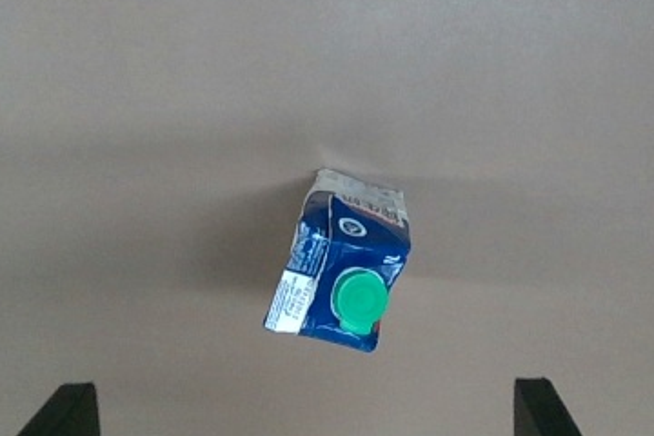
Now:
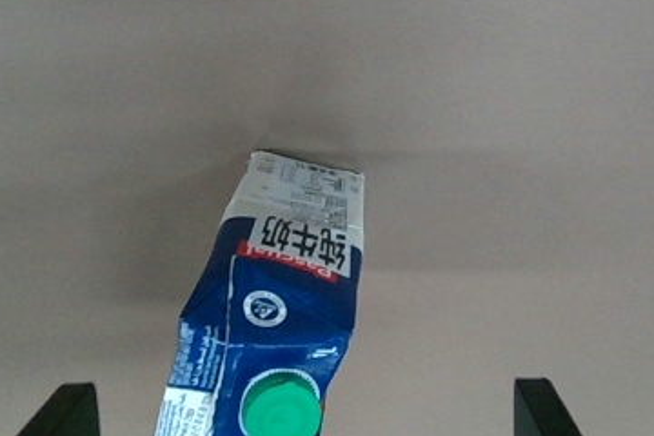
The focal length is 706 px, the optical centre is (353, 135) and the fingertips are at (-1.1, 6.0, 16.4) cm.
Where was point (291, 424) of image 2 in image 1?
[367, 303]
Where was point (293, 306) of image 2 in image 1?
[371, 229]
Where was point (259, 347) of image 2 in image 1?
[350, 246]
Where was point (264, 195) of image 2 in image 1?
[335, 186]
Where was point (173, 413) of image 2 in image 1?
[286, 290]
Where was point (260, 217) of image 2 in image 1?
[338, 192]
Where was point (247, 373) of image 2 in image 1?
[340, 266]
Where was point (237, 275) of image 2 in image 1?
[333, 205]
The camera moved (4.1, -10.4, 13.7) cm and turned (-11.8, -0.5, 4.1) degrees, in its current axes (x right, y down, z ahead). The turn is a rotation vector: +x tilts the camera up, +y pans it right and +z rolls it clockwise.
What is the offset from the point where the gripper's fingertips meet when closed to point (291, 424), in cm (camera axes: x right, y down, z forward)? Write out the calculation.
In image 1: (367, 303)
Lens distortion: small
With the camera's turn undone = (367, 303) rotated by (11.8, 0.5, -4.1) degrees = (379, 153)
Shift in y = 153 - 424 = -271 px
Pixels from centre = 153 - 135 = 18 px
Depth = (focal length * move down - pixels from centre * move ahead) / shift = (706 * (-10.4) - 18 * 13.7) / (-271) = (-7342.4 - 246.6) / (-271) = -7589 / (-271) = 28.0 cm
Right of the camera = (x - centre x) * depth / focal length = (291 - 353) * 28.0 / 706 = -2.5 cm
Down from the camera = (y - centre y) * depth / focal length = (424 - 135) * 28.0 / 706 = 11.5 cm
From the fingertips = (right, down, depth) - fingertips = (-2.5, 11.5, 28.0) - (-1.1, 6.0, 16.4) = (-1.4, 5.5, 11.6) cm
Would the fingertips close on that exact spot? no
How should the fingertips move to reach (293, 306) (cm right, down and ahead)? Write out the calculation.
In image 1: (371, 229)
Lens distortion: small
With the camera's turn undone = (371, 229) rotated by (11.8, 0.5, -4.1) degrees = (378, 81)
Shift in y = 81 - 306 = -225 px
Pixels from centre = 81 - 135 = -54 px
Depth = (focal length * move down - pixels from centre * move ahead) / shift = (706 * (-10.4) - (-54) * 13.7) / (-225) = (-7342.4 - (-739.8)) / (-225) = -6602.6 / (-225) = 29.3 cm
Right of the camera = (x - centre x) * depth / focal length = (293 - 353) * 29.3 / 706 = -2.5 cm
Down from the camera = (y - centre y) * depth / focal length = (306 - 135) * 29.3 / 706 = 7.1 cm
From the fingertips = (right, down, depth) - fingertips = (-2.5, 7.1, 29.3) - (-1.1, 6.0, 16.4) = (-1.4, 1.1, 12.9) cm
Would the fingertips close on that exact spot? no
